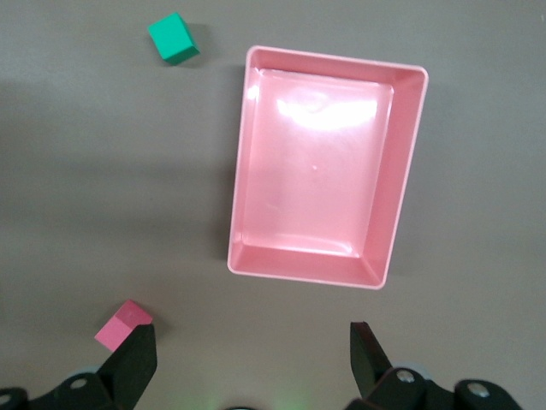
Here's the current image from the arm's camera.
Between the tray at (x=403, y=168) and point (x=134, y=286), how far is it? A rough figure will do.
Approximately 20 in

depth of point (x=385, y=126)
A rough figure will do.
Approximately 21 in

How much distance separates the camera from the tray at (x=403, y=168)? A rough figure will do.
Approximately 19 in

